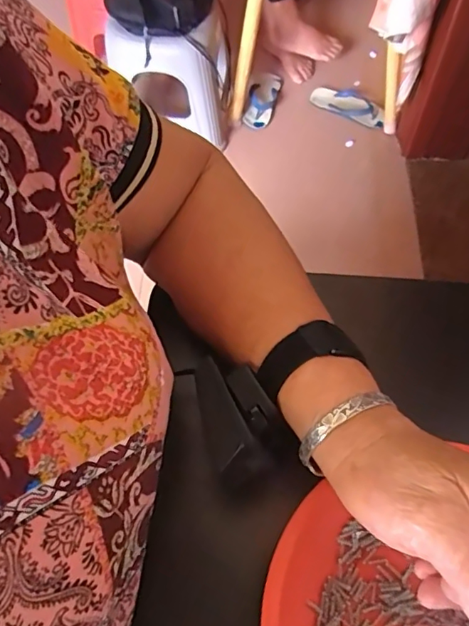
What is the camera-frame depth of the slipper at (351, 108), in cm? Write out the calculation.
Edge pixels: (311, 91), (383, 120)
Real size across the line of sight ≈ 23.8 cm
Size in pixels = √((383 − 311)² + (120 − 91)²) = 78 px
Focal length ≈ 510 px
Depth = focal length × real size / size in pixels = 510 × 23.8 / 78 = 155.6 cm
